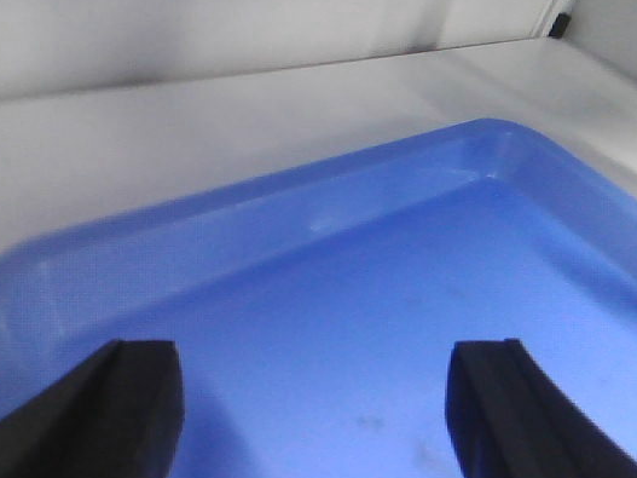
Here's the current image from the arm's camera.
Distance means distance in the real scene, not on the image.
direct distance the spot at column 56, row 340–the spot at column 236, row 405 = 71 millimetres.
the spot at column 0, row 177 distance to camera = 288 millimetres.
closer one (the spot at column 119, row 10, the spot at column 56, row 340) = The spot at column 56, row 340.
